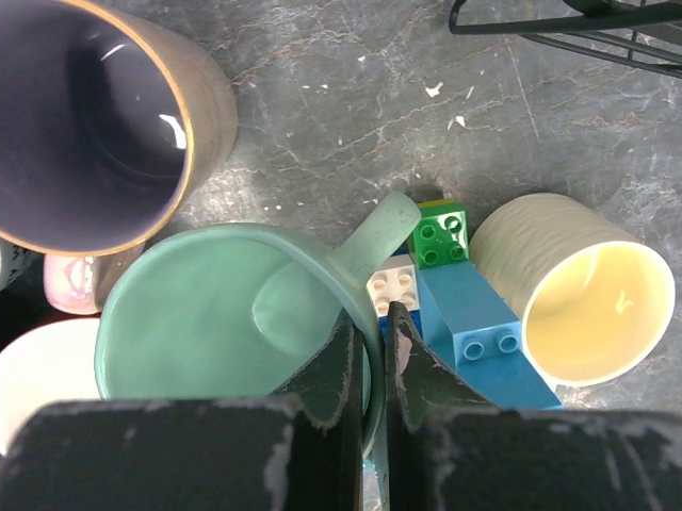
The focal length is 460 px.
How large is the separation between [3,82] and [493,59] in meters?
0.237

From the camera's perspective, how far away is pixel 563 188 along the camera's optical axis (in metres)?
0.299

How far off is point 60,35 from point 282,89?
0.106 metres

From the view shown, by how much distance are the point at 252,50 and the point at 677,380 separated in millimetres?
416

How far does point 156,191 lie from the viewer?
0.259 m

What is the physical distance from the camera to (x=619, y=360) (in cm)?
25.4

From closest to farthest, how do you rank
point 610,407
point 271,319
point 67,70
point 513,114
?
point 271,319 < point 67,70 < point 513,114 < point 610,407

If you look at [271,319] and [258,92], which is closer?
[271,319]

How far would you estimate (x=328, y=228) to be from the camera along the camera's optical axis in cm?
29.8

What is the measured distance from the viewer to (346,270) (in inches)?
4.74

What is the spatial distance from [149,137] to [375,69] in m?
0.134

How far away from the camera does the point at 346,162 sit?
11.18 inches

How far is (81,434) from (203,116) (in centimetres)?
15.9

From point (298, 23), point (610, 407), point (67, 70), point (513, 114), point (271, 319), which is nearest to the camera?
point (271, 319)

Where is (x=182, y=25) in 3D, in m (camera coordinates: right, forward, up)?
(-0.084, 0.253, 0.123)

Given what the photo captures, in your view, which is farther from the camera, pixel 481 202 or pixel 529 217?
pixel 481 202

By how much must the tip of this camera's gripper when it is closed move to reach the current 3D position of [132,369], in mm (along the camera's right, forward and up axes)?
(-77, 2, -17)

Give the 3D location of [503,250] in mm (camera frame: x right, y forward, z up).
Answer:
(97, 266, 3)

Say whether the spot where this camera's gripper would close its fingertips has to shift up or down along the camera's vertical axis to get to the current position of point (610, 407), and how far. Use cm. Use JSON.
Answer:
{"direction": "down", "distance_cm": 11.0}

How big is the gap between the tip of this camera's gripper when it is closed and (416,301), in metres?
0.146

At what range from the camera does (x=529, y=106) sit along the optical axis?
27.8cm

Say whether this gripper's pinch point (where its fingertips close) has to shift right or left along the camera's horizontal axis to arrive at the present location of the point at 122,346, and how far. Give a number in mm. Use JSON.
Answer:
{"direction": "left", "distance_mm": 79}

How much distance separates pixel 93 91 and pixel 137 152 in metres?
0.037

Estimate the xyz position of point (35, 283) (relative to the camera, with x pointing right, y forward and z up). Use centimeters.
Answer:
(-18.6, 29.8, -1.7)

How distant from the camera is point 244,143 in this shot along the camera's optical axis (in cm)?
27.7

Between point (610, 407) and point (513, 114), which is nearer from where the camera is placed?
point (513, 114)

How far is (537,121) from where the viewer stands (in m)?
0.282
